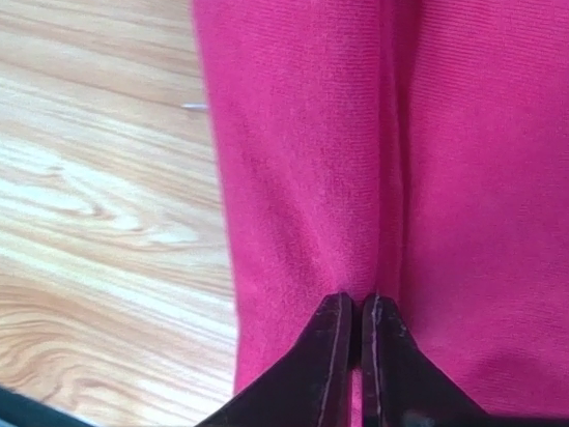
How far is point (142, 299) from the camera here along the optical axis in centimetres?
20.7

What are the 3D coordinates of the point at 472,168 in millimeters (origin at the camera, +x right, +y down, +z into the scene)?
(42, -10, 145)

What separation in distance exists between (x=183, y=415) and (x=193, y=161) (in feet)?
0.274

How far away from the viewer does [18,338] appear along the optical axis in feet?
0.791

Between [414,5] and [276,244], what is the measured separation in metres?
0.063

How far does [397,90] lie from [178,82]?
60mm

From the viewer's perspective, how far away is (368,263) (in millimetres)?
149

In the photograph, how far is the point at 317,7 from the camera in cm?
14.0

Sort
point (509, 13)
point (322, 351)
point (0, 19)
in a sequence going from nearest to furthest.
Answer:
1. point (322, 351)
2. point (509, 13)
3. point (0, 19)

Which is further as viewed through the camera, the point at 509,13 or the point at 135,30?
the point at 135,30

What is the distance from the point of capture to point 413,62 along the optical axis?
14.7cm

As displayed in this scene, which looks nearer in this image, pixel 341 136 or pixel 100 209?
pixel 341 136

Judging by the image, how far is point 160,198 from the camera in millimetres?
193

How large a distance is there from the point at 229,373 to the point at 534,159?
0.360 ft

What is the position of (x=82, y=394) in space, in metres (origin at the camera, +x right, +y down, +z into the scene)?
(-0.068, 0.062, 0.234)

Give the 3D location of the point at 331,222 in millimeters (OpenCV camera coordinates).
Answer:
(11, 2, 149)

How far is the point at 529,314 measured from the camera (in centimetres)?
14.5

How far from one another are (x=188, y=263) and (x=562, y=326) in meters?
0.104

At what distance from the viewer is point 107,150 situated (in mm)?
197

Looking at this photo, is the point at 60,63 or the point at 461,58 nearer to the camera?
the point at 461,58

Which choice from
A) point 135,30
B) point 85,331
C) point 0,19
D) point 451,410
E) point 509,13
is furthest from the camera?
point 85,331

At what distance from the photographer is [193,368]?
205 millimetres

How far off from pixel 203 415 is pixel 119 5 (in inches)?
4.77
